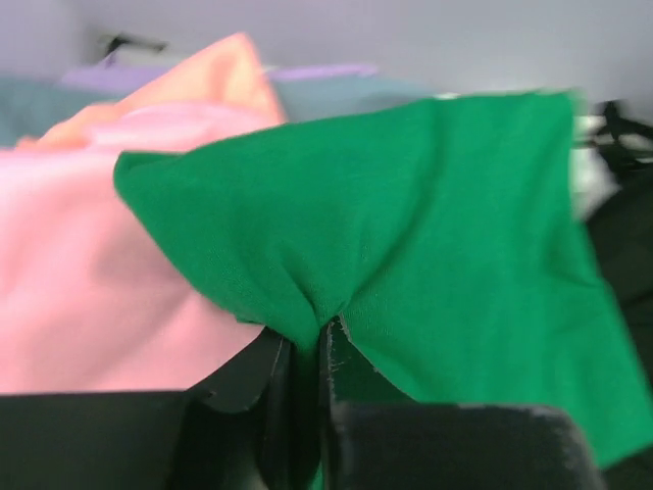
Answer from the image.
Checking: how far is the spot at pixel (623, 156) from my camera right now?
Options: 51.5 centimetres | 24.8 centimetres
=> 24.8 centimetres
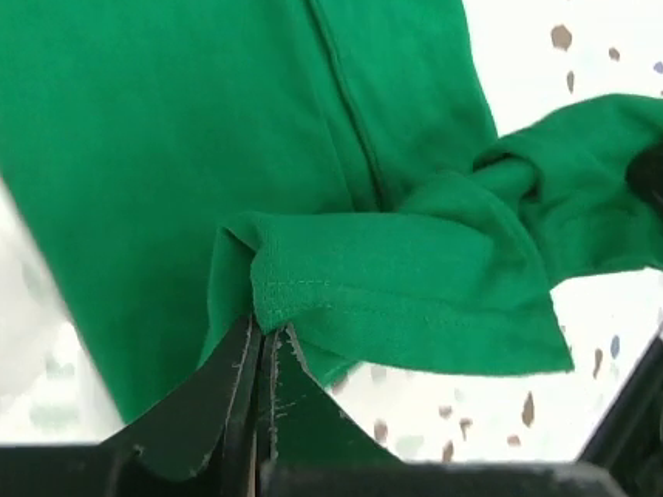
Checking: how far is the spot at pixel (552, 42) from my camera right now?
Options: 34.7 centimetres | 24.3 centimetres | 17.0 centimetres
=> 34.7 centimetres
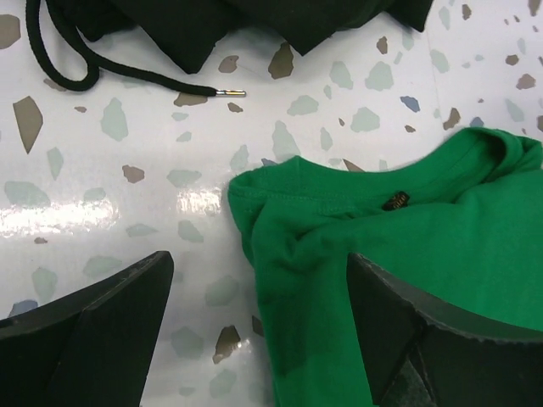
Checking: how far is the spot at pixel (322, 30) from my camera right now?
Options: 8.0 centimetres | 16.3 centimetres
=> 16.3 centimetres
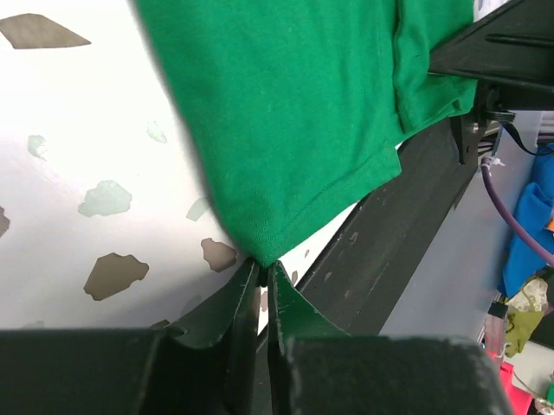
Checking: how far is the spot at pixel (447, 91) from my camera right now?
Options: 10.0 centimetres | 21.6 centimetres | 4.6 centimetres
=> 21.6 centimetres
